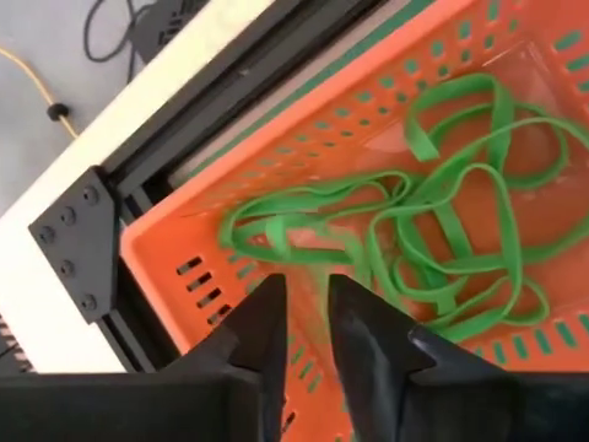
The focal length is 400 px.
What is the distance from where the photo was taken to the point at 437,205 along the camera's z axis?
0.14m

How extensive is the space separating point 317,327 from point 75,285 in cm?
12.5

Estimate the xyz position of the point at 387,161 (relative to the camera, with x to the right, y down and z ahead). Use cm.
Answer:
(3.3, -2.2, 14.6)

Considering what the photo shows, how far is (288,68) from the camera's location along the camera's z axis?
14.6cm

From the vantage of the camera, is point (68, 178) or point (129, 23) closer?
point (68, 178)

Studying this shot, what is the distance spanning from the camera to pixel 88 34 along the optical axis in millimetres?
1154

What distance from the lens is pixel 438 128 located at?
0.14 meters

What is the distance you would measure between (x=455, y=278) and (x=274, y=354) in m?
0.10

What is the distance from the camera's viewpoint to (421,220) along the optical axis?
14.8 cm

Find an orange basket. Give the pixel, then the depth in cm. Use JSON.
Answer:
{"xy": [561, 322], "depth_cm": 14.2}

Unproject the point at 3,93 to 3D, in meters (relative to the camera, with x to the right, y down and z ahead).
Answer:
(-1.023, -0.447, 1.324)

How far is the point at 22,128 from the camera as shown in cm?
132.5

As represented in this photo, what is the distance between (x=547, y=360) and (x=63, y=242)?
213 millimetres

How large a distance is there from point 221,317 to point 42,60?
4.775 feet

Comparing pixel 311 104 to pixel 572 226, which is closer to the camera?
pixel 311 104

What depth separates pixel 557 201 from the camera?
0.13 metres

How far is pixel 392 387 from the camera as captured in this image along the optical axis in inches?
2.52
